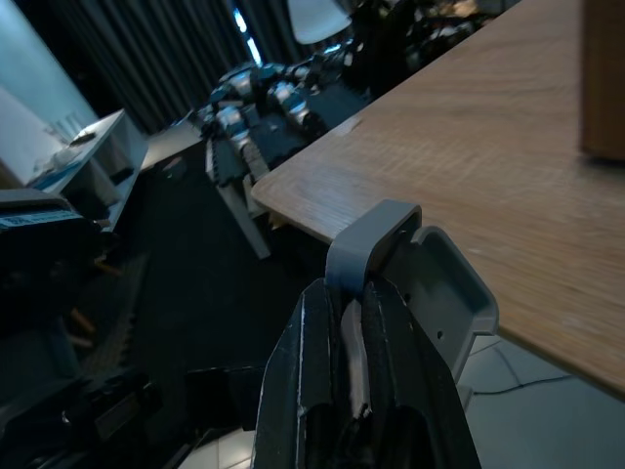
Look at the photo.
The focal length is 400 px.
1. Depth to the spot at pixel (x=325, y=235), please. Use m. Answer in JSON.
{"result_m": 0.286}
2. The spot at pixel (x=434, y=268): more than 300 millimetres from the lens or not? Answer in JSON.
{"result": false}
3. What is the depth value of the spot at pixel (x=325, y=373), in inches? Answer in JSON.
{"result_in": 2.7}
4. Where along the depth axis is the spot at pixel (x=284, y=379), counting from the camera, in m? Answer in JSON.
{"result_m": 0.072}
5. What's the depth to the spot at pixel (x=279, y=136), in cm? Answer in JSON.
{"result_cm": 130.5}
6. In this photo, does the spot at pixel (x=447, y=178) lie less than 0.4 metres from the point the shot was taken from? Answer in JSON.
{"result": true}
